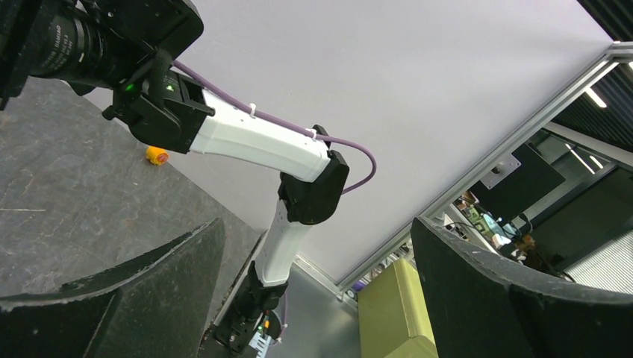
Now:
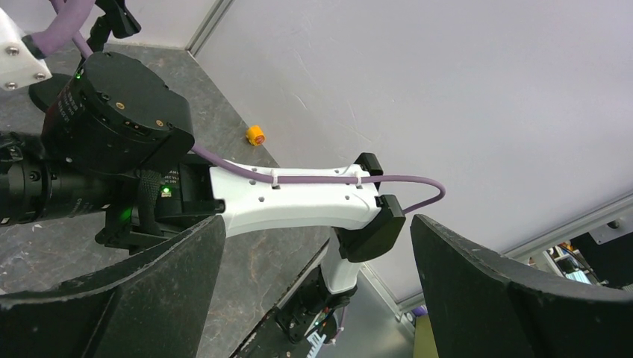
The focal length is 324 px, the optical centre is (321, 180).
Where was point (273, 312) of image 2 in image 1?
[211, 331]
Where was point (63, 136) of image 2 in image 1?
moved
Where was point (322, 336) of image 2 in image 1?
[266, 338]
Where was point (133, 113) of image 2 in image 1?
out of view
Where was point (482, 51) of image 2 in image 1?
[360, 36]
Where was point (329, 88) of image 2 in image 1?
[224, 92]
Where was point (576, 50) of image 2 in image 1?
[437, 26]
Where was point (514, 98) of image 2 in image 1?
[396, 76]
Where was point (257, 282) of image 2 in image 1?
hidden
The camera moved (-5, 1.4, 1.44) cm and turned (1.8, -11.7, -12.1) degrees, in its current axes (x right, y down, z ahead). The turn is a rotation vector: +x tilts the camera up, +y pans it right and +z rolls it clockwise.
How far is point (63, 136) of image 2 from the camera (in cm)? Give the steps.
Match in image 1: it moved, so can't triangulate
Depth ≈ 17.8 cm
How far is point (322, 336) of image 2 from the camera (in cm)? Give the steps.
Match in image 1: (266, 338)
Lens distortion: small
Corrected for the turn = (266, 338) rotated by (-1.8, 11.7, 12.1) degrees = (299, 339)
Shift in x = 299 - 322 = -23 px
Pixels from centre = 299 - 321 = -22 px
Depth = (focal length * move right - pixels from centre * move ahead) / shift = (324 * (-5) - (-22) * 1.44) / (-23) = (-1620 - (-31.68)) / (-23) = -1588.32 / (-23) = 69.1 cm
